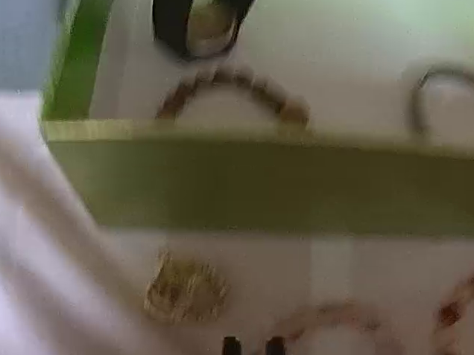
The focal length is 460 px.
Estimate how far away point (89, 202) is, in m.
0.134
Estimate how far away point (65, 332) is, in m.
0.146
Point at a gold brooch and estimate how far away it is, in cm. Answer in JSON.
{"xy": [184, 286], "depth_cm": 15.2}
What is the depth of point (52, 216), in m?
0.158
